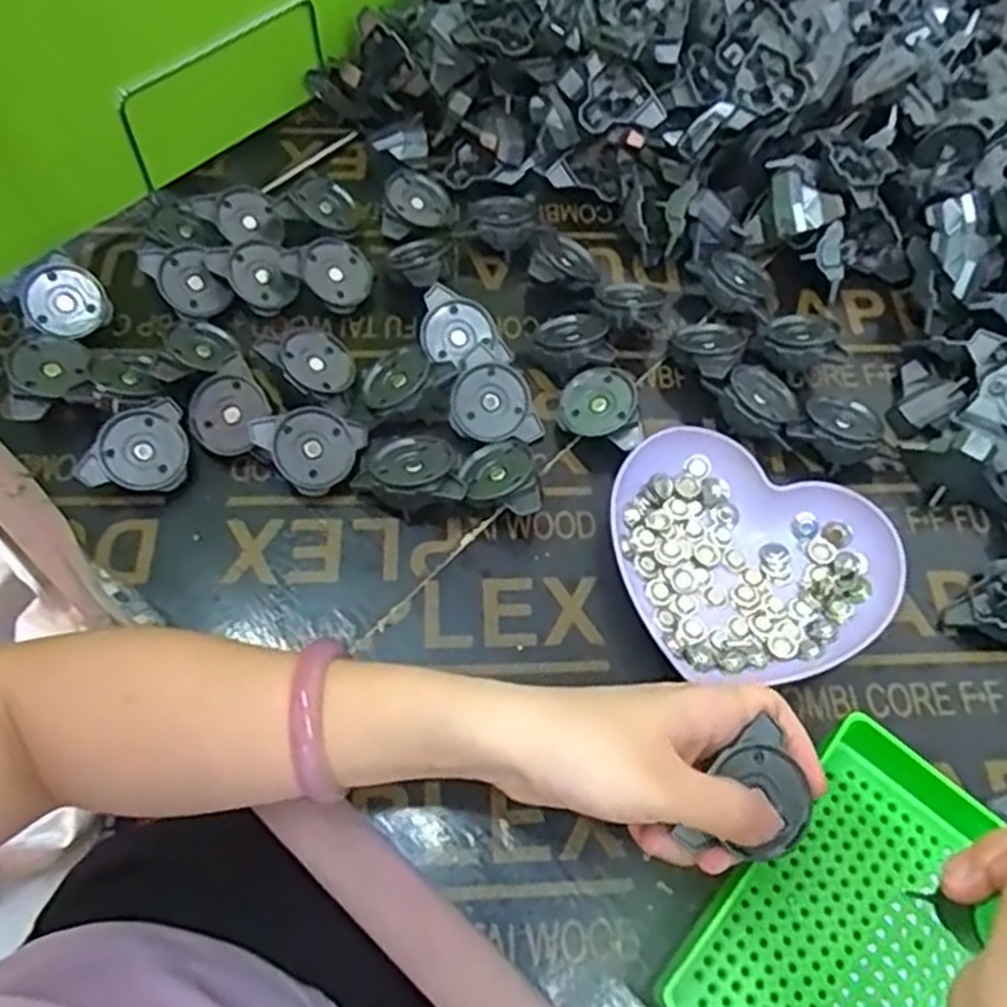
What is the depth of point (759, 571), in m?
0.420
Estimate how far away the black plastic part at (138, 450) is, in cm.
44.8
